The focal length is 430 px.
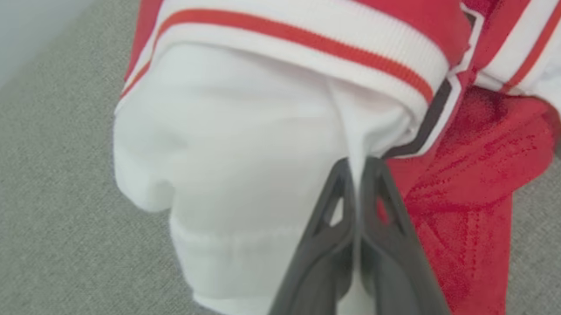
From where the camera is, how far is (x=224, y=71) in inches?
4.15

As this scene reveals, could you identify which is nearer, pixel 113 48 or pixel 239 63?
pixel 239 63

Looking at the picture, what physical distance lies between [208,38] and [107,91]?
178 mm

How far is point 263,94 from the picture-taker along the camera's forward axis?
0.105 m

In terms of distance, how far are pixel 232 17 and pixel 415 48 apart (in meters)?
0.044

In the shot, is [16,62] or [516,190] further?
[16,62]

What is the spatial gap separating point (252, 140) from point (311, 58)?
2.7 centimetres

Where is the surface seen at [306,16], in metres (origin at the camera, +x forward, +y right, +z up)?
(0.095, 0.006, 0.032)

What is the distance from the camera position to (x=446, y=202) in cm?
15.3

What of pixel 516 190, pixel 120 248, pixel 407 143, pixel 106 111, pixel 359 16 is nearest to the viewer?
pixel 359 16

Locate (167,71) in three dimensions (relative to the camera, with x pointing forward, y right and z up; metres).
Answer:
(0.114, -0.029, 0.022)

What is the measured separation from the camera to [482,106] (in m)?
0.151

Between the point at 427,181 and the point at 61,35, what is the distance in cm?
28.1

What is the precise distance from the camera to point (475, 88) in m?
0.152

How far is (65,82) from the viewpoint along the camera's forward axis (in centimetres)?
28.5

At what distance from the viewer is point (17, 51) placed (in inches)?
17.81

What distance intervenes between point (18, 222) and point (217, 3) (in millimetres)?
199

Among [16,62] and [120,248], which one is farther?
[16,62]

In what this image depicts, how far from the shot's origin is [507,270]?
0.146m

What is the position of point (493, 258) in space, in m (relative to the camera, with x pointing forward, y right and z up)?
(0.148, 0.078, -0.038)

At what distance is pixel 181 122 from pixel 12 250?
17.4cm

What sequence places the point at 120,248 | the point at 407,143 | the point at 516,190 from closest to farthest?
1. the point at 407,143
2. the point at 516,190
3. the point at 120,248

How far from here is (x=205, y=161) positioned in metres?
0.114
